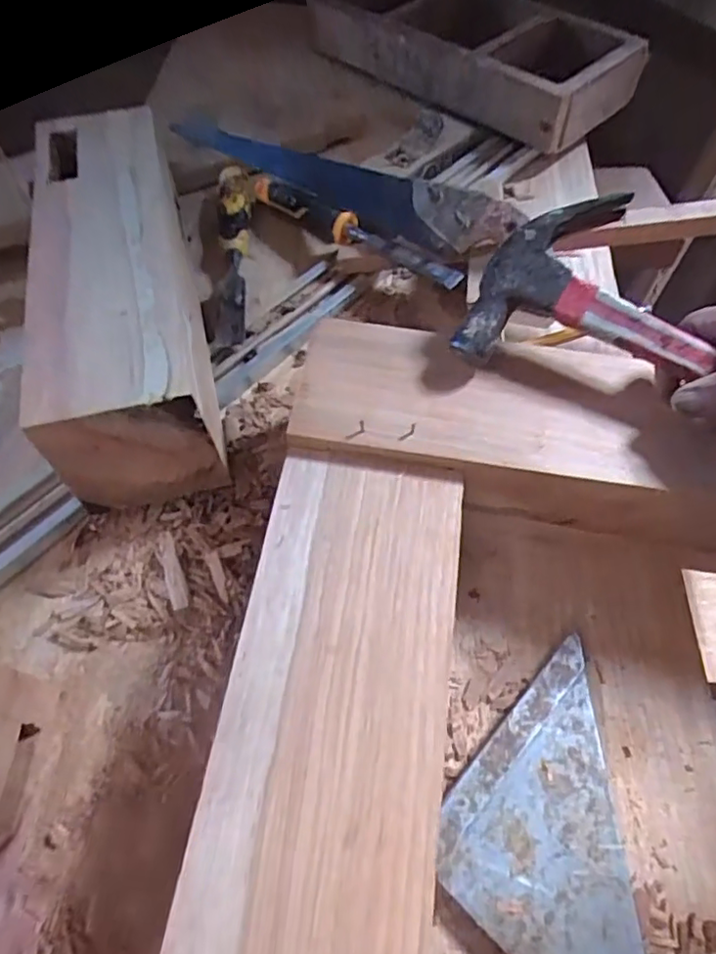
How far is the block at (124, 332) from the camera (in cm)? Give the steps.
Endpoints: (64, 119), (135, 507)
Physical span ≈ 31.3 cm
Apparent span = √((135 − 64)² + (507 − 119)²) = 394 px
Focal length ≈ 600 px
Distance = focal length × physical span / apparent span = 600 × 31.3 / 394 = 47.7 cm
